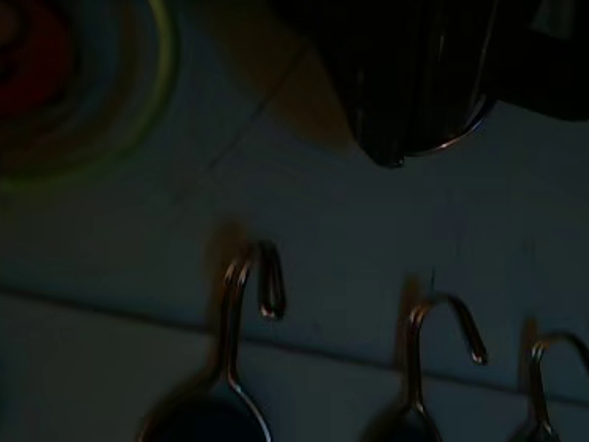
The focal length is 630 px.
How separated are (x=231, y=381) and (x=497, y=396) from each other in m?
0.068

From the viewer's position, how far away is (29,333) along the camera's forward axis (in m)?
0.093

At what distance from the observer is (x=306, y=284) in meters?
0.118

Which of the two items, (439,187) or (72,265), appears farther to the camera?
(439,187)

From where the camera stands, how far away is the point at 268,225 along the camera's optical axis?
0.377 ft

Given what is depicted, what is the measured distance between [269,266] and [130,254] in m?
0.025

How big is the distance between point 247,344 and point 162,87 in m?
0.045

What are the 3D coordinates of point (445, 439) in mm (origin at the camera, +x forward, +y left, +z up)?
(132, -33, -47)

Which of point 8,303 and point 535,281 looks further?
point 535,281

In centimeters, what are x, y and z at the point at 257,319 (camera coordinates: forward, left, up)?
(11.2, 0.6, -1.7)

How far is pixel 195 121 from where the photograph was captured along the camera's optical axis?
0.109 meters

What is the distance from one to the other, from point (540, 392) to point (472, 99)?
0.309ft

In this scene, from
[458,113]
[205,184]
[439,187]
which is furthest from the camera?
[439,187]

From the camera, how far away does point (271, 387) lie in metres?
0.112

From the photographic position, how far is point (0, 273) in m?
0.092

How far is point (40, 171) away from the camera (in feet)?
0.306

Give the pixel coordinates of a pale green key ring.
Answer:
(78,8)

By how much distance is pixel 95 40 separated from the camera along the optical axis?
0.099 m
